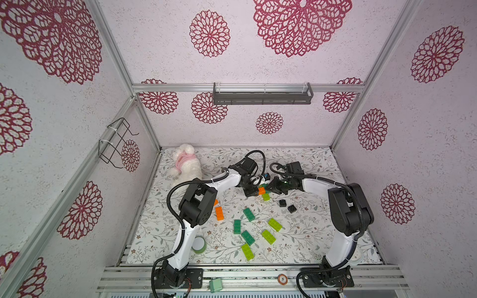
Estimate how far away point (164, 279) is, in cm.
74.7
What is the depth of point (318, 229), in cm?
88.8
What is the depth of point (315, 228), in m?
0.892
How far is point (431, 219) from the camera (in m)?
0.654
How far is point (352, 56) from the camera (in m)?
0.853
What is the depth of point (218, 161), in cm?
116.6
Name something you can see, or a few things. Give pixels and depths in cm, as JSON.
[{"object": "orange lego brick", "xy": [220, 216], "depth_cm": 91.6}, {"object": "green connector block", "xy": [216, 282], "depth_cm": 73.2}, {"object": "black small lego", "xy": [292, 209], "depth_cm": 94.1}, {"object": "lime lego brick", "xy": [269, 237], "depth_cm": 84.9}, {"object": "lime lego brick", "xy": [247, 252], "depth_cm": 80.8}, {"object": "black wire basket", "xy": [105, 149], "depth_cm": 73.6}]
